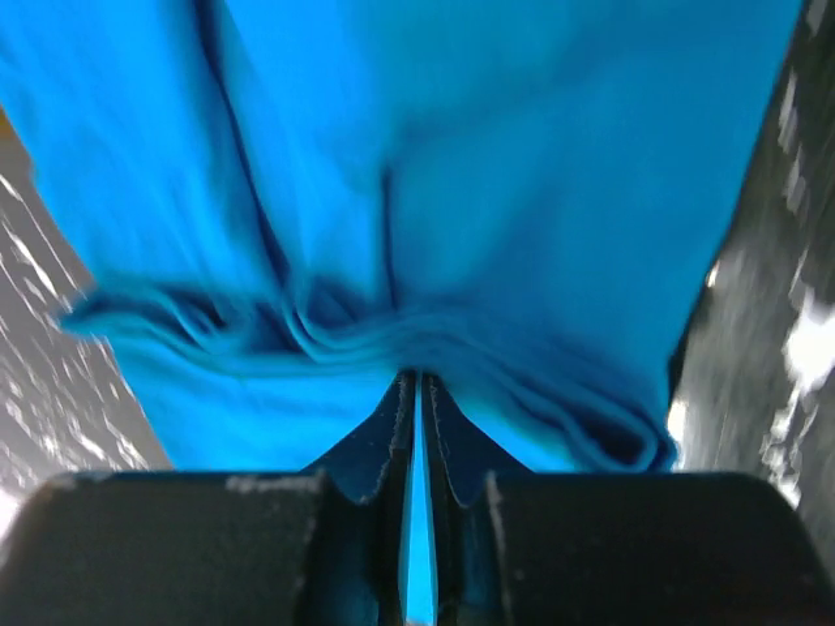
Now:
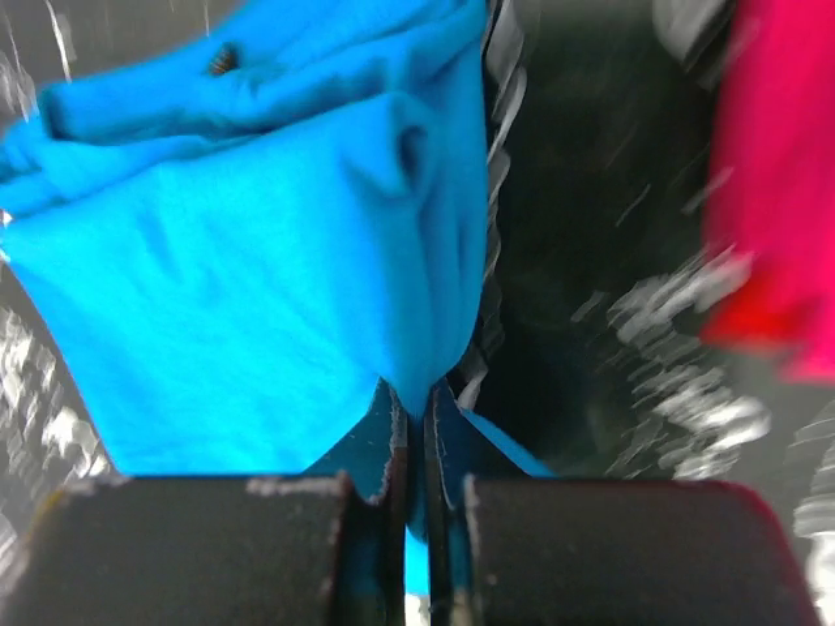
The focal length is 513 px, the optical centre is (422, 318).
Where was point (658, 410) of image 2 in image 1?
out of view
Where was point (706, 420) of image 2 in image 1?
out of view
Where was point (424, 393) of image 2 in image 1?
on the gripper
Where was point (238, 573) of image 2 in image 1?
on the gripper
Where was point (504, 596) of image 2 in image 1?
on the gripper
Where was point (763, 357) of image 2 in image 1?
out of view
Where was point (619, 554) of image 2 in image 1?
on the gripper
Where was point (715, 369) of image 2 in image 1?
out of view
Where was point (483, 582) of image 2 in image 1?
on the gripper
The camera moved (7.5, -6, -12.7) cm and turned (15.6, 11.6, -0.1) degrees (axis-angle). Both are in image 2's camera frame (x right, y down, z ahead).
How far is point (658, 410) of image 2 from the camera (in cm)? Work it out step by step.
Match in image 1: out of view, so can't triangulate
Estimated depth ≈ 18.9 cm
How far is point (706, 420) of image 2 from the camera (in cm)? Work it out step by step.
Match in image 1: out of view, so can't triangulate
Estimated depth ≈ 18.6 cm
